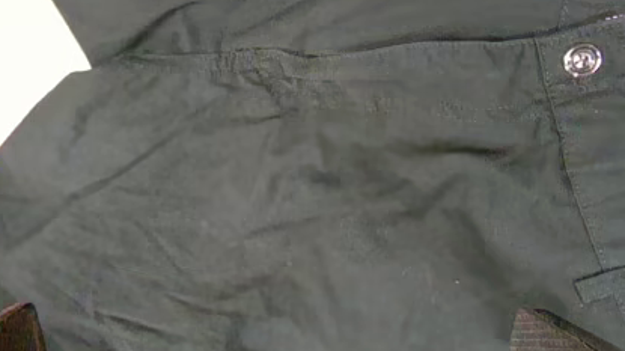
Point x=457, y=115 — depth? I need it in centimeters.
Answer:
Around 26.2 centimeters.
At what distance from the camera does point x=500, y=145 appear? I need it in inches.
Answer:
Around 10.2 inches.
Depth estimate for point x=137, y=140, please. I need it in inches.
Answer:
Around 13.0 inches.
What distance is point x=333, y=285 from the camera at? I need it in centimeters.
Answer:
Around 30.3 centimeters.
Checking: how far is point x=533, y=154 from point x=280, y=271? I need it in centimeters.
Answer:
Around 16.3 centimeters.
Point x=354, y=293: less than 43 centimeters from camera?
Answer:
Yep.
